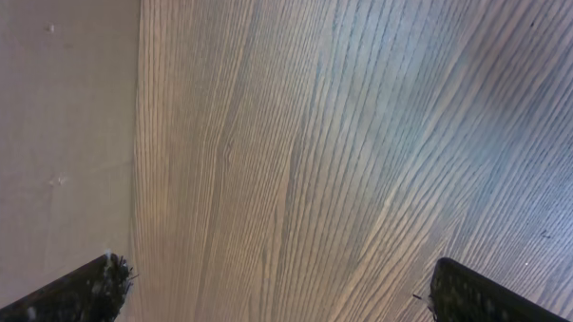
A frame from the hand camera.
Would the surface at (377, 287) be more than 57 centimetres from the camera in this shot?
no
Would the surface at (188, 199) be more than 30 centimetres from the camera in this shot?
yes
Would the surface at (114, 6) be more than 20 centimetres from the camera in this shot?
yes
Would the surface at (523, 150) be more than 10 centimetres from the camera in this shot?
yes
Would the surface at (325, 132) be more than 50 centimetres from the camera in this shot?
no
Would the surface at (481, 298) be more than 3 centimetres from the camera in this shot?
yes
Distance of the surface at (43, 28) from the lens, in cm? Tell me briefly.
Looks like 31.8 centimetres.
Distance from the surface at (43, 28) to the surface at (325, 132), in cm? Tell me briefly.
Roughly 31.9 centimetres in a straight line.
